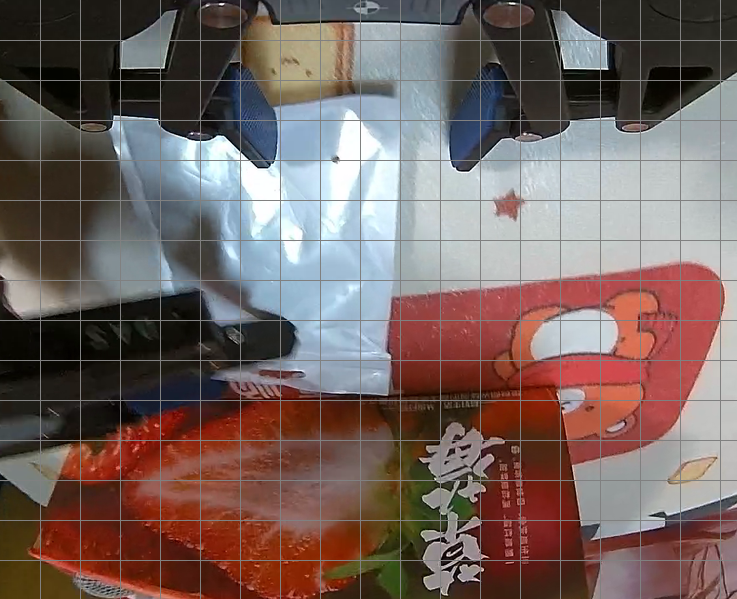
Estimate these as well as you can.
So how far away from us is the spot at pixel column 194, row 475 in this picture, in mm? 248 mm
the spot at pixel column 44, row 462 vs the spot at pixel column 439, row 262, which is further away the spot at pixel column 44, row 462
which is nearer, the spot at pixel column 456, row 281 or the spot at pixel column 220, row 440 the spot at pixel column 456, row 281
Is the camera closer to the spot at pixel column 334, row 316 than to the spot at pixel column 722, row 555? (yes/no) yes
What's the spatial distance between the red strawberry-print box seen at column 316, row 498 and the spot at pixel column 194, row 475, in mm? 73 mm
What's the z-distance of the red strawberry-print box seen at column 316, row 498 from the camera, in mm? 230 mm
